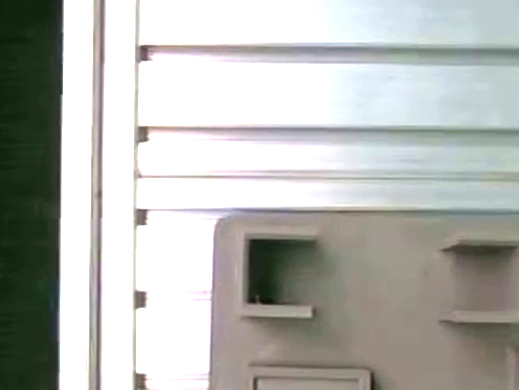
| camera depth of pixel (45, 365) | 47 in |
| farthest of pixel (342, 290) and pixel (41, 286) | pixel (41, 286) |
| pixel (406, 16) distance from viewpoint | 15 in |
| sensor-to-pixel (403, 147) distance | 15 in |
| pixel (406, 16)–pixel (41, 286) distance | 38 in |
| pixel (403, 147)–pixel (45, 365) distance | 38 in |
